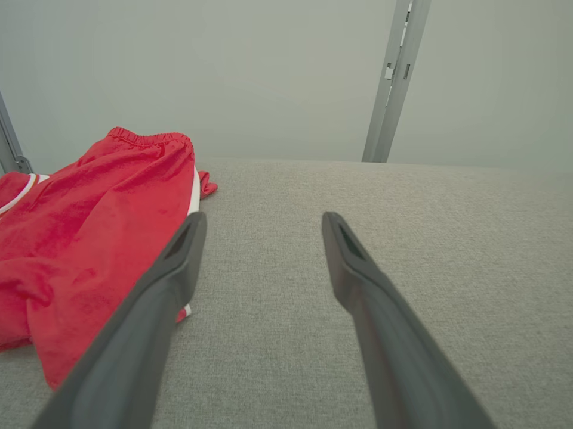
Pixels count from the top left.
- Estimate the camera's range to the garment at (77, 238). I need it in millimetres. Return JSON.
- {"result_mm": 234}
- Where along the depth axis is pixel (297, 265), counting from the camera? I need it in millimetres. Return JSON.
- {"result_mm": 276}
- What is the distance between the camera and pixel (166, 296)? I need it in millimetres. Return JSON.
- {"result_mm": 70}
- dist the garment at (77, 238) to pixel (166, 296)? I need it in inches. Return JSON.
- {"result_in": 8.8}
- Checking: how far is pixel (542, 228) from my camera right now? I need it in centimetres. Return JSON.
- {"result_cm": 36.6}
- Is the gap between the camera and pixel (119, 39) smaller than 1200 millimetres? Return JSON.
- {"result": true}
